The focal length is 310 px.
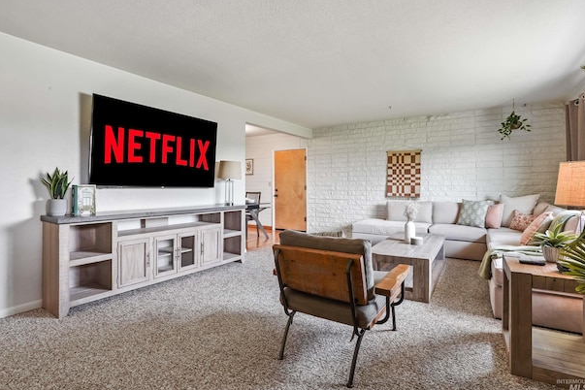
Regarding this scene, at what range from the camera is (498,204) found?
4.69 m

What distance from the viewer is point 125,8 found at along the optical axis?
2076 mm

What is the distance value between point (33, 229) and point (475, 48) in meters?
4.09

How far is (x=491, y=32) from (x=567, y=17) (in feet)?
1.48

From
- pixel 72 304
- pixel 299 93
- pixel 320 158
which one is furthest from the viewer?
pixel 320 158

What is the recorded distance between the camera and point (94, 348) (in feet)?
6.50

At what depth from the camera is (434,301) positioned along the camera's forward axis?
2787 mm

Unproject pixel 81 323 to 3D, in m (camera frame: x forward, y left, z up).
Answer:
(2.34, 1.61, -0.98)

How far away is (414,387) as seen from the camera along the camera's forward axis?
1.58 metres

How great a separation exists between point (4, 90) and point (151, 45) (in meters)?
1.20

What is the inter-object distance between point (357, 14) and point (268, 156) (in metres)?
5.31

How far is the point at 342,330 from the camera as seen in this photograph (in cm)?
221

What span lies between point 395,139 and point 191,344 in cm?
488

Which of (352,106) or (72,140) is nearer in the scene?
(72,140)

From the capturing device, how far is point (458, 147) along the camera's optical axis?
5.13m

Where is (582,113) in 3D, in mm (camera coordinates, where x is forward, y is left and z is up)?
(3505, -3320, 938)

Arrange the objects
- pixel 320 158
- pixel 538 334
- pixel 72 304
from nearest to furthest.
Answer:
pixel 538 334 < pixel 72 304 < pixel 320 158

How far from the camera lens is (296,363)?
1.81m

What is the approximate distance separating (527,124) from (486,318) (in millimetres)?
3571

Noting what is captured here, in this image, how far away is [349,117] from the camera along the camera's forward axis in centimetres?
550

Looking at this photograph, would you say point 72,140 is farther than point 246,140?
No

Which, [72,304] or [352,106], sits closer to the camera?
[72,304]

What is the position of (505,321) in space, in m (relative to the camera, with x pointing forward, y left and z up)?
(2.10, -1.46, -0.87)
